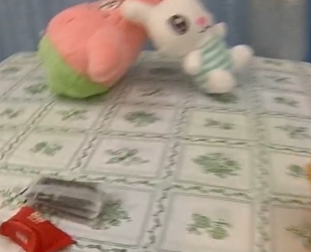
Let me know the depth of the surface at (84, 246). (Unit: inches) 11.8 inches
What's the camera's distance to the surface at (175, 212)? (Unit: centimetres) 33.4 centimetres
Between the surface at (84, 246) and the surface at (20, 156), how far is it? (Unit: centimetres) 16.6 centimetres
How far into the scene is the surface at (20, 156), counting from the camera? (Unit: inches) 16.2 inches
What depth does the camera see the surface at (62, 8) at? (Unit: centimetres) 91.8 centimetres
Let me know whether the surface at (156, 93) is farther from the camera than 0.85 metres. no
